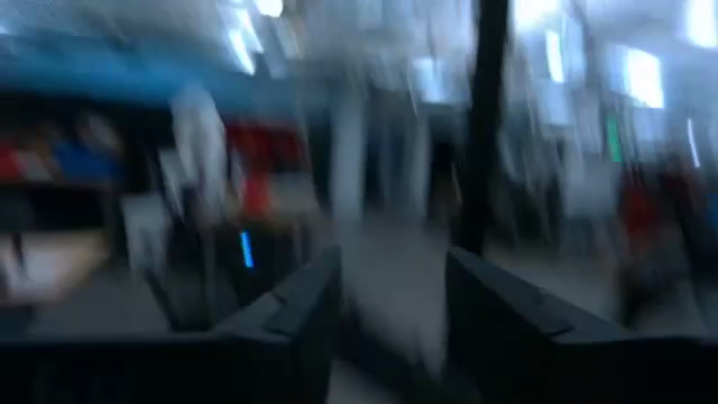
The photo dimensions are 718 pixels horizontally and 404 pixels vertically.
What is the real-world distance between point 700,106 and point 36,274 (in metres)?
4.261

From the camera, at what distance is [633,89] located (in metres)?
2.944

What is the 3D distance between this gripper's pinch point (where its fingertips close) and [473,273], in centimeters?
2.9

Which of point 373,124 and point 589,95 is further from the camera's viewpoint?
point 373,124

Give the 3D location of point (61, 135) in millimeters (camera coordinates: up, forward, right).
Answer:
(590, 3017, -2527)

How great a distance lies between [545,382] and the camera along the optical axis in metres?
0.060

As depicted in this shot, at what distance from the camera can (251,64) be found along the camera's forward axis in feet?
11.275

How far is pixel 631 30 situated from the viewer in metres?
2.866

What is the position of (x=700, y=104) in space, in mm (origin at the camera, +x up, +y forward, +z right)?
(765, 2735, 2578)

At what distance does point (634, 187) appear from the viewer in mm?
3058

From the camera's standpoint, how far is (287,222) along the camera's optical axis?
5.944 feet

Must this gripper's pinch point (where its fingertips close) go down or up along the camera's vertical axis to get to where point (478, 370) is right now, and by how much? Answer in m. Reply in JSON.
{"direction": "down", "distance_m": 0.020}

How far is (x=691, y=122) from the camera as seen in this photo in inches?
109.26

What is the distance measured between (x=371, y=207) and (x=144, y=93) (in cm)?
265.7

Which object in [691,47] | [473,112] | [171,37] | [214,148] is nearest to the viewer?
[473,112]

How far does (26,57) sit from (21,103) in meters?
0.365

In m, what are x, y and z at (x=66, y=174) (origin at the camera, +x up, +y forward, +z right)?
(0.259, 2.995, -2.461)

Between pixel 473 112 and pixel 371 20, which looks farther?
pixel 371 20

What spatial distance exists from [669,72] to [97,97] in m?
4.667

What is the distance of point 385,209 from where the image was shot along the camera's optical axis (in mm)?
4559

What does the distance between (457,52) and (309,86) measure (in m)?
1.556

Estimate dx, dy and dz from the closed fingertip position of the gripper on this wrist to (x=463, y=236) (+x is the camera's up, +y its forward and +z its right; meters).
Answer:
(-0.021, 0.360, 0.122)

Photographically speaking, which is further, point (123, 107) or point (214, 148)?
point (123, 107)

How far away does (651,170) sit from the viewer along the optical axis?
2.968 meters

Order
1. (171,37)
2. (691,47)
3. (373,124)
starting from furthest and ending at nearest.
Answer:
1. (373,124)
2. (171,37)
3. (691,47)

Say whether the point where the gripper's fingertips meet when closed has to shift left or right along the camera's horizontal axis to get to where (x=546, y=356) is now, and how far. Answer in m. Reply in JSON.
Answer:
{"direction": "right", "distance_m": 0.020}

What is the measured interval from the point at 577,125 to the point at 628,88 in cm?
45.3
